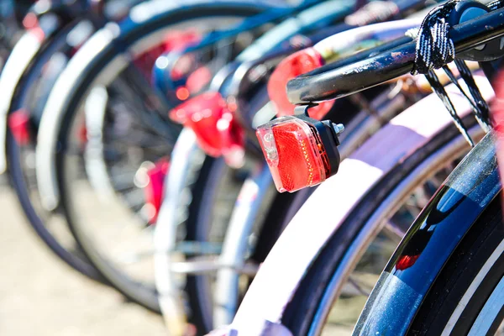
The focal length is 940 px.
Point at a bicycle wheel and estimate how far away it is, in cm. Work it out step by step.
Pixel: (25, 151)
Edge pixels: (28, 33), (65, 262)
Size in the image = √((65 - 28)² + (262 - 33)²) = 232 px
True size ≈ 51.5 cm
Depth = focal length × true size / size in the image = 940 × 51.5 / 232 = 208.7 cm
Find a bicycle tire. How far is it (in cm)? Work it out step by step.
Pixel: (20, 179)
Edge pixels: (28, 65), (68, 265)
Size in the image = √((68 - 28)² + (265 - 65)²) = 204 px
True size ≈ 44.4 cm
Depth = focal length × true size / size in the image = 940 × 44.4 / 204 = 204.6 cm
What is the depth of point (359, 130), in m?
1.488
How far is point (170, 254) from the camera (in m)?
1.656
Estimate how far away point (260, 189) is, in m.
1.525
